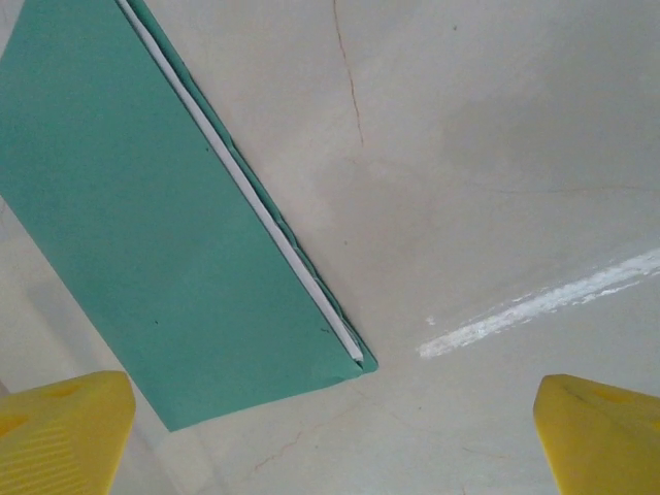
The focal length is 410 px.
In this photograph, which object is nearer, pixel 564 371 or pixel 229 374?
pixel 564 371

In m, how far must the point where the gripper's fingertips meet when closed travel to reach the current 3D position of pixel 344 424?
0.195

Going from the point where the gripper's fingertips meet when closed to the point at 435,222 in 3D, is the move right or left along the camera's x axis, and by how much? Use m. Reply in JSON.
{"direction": "right", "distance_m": 0.046}

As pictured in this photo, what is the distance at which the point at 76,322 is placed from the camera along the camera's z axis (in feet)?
1.379

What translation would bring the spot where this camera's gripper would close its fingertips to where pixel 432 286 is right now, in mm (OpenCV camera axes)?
(49, -15, 100)

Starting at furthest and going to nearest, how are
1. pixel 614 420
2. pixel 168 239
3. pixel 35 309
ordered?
pixel 35 309, pixel 168 239, pixel 614 420

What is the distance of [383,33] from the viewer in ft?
0.523

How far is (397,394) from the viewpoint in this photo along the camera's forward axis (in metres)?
0.235

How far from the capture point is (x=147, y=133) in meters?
0.250

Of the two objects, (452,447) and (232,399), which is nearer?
(452,447)

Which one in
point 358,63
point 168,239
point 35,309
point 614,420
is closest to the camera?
point 614,420

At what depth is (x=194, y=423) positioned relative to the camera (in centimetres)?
37.9

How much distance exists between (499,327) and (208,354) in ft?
0.727

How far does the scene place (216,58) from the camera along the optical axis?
0.667 ft

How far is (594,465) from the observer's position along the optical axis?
0.074m

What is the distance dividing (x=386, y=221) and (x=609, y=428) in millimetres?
131

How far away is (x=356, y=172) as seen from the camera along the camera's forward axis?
0.622ft

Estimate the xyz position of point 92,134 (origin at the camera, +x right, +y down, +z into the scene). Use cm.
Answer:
(-16.3, -7.8, 27.8)

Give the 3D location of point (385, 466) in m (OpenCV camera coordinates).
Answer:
(0.038, 0.145, 0.267)

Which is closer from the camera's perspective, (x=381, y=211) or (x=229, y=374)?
(x=381, y=211)

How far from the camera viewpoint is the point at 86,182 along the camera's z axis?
1.000 ft

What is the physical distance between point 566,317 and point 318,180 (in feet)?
0.415

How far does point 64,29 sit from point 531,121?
274 mm

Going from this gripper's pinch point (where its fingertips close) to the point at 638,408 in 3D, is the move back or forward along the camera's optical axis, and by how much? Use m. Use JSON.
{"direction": "back", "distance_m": 0.022}

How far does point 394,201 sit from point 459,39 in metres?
0.070

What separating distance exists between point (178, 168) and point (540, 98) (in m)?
0.197

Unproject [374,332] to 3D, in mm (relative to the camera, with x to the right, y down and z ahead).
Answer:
(26, 47, 224)
